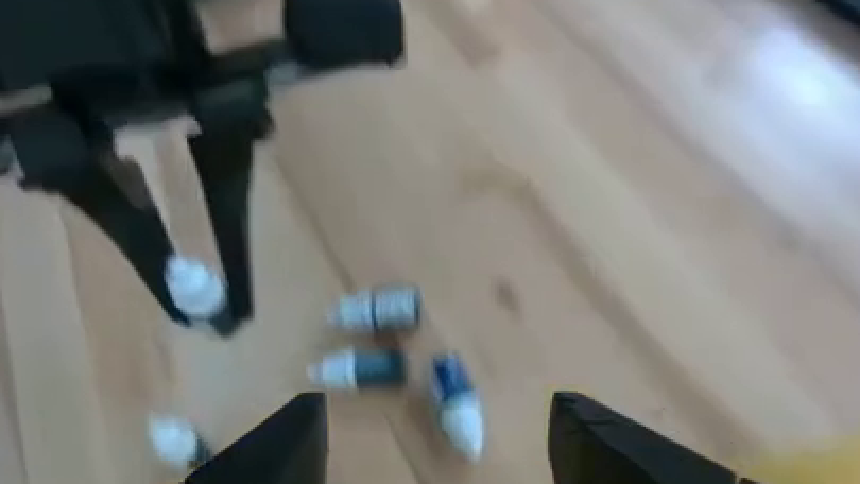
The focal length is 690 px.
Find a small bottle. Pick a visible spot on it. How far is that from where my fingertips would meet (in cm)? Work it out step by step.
Where the fingertips would meet: at (453, 429), depth ≈ 10.9 cm
Small bottle: at (455, 391), depth ≈ 31.5 cm
Forward = object depth − fingertip depth = 31.5 − 10.9 = 20.6 cm
Right of the fingertips ≈ 2.1 cm
Down from the fingertips ≈ 1.8 cm
Total distance = √(forward² + right² + down²) = √(20.6² + 2.1² + 1.8²) = 20.8 cm
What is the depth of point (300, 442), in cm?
8.5
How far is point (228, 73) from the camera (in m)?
0.24
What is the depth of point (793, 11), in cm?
43.9
